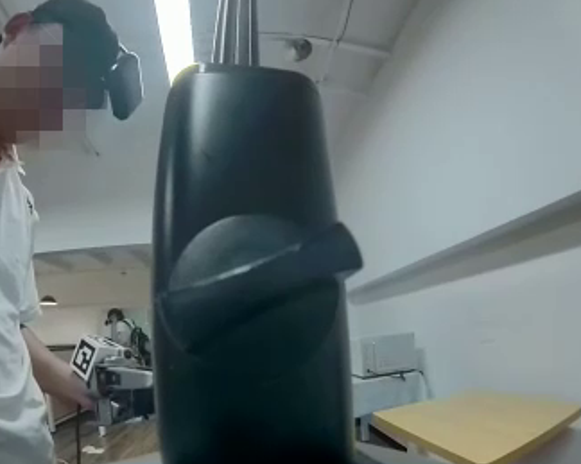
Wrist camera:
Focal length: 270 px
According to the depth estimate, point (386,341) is one hundred fifty-nine centimetres from the camera.
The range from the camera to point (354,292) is two hundred seventy-four centimetres.
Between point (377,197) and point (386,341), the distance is one hundred eighteen centimetres.
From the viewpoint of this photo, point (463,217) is one hundred thirty centimetres away.
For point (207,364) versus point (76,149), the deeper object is point (76,149).
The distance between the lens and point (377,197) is two hundred twenty-five centimetres.
